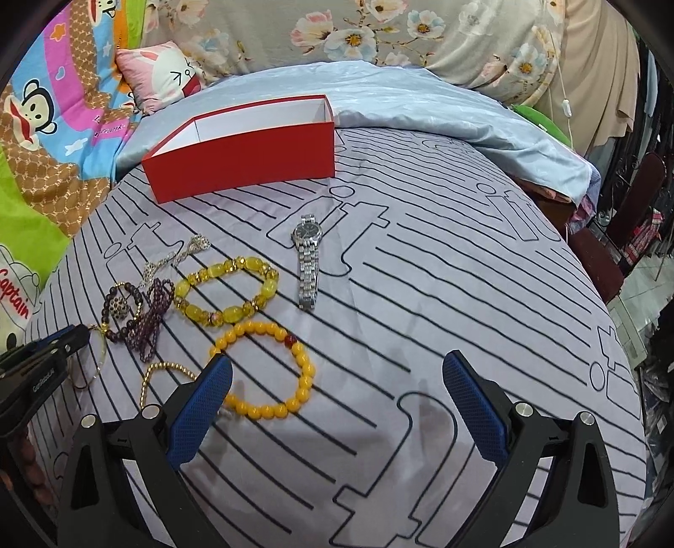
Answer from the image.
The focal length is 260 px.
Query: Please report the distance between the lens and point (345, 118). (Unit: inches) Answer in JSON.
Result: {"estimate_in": 14.8}
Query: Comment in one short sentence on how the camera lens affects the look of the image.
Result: The wide-angle lens bends the scene, and the corners are darkened.
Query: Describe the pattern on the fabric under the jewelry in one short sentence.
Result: It is pale grey with dark, slightly wavy stripes and outlined shapes.
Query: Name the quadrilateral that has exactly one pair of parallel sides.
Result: A trapezoid (or trapezium)
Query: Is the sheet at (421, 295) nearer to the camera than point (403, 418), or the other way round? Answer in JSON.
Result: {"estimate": "point (403, 418)"}
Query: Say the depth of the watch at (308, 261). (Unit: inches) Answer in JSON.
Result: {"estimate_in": 7.6}
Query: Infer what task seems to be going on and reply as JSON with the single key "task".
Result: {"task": "picking up jewelry, possibly to put it in the open box"}
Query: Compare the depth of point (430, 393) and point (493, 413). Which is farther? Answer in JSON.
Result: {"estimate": "point (430, 393)"}
